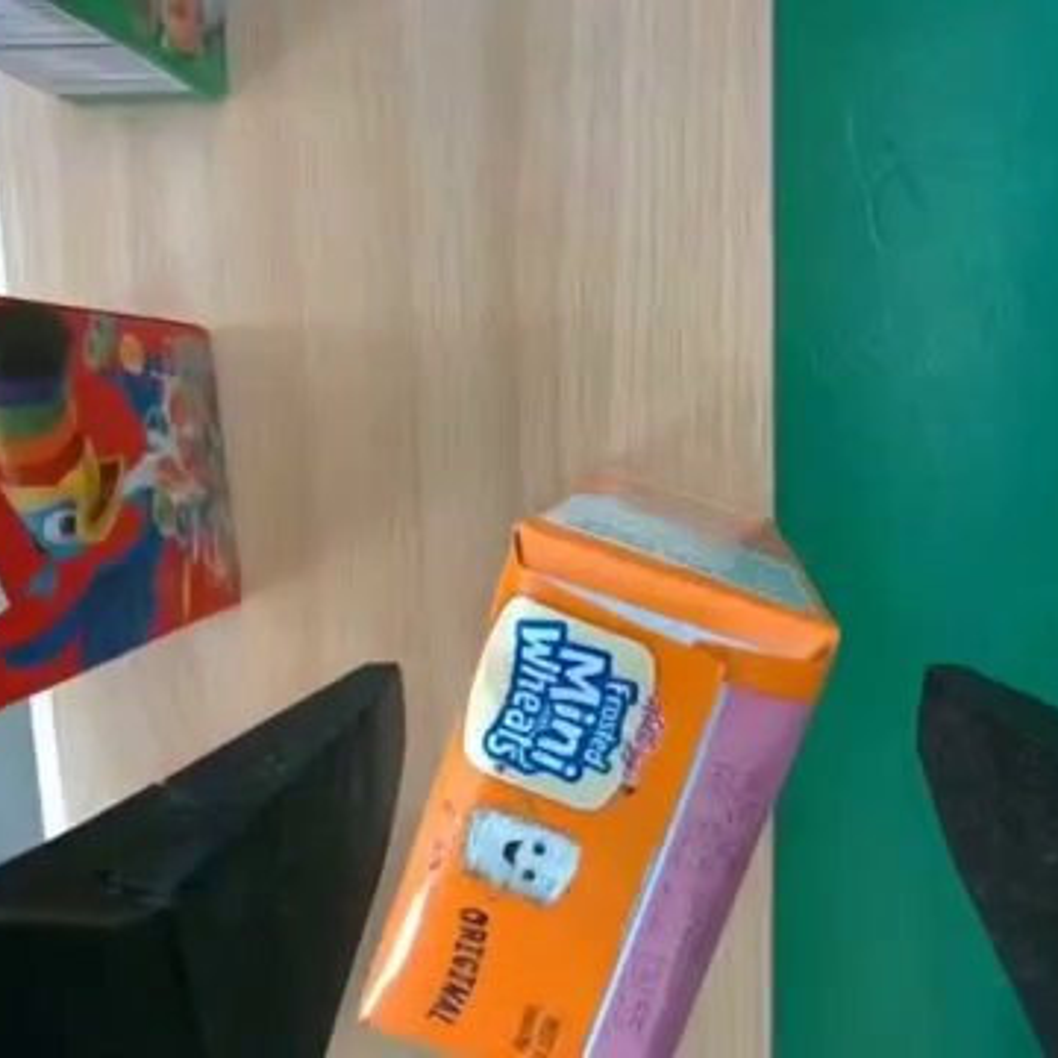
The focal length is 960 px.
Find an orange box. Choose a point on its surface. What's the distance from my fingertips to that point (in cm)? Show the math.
Where the fingertips would meet: pixel (667, 704), depth ≈ 11.0 cm
Orange box: pixel (665, 633), depth ≈ 11.0 cm
Ahead = object depth - fingertip depth = 11.0 - 11.0 = 0.0 cm
Right of the fingertips ≈ 0.0 cm
Down from the fingertips ≈ -0.8 cm
Total distance = √(ahead² + right² + down²) = √(0.0² + 0.0² + (-0.8)²) = 0.8 cm
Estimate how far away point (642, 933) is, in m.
0.115
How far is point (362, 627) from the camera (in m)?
0.246
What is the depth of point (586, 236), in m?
0.225
